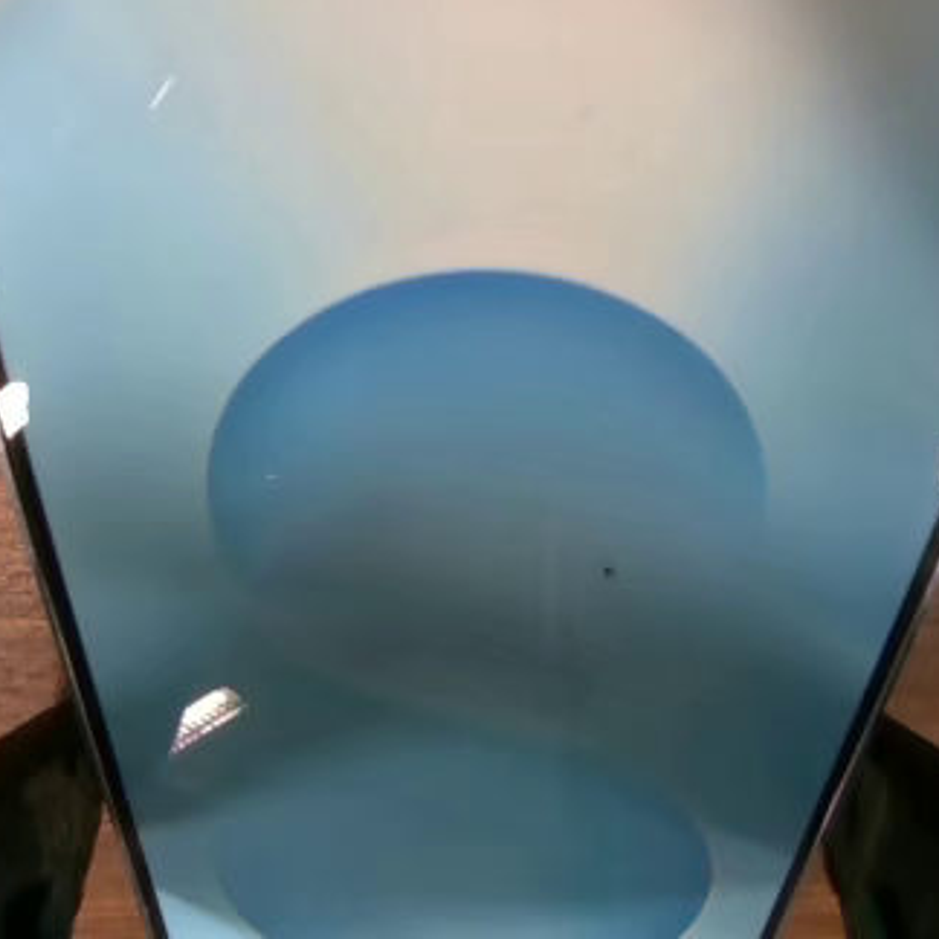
what correction lines the end effector up with the phone? horizontal and vertical
Answer:
Right 0.4 cm, up 5.7 cm.
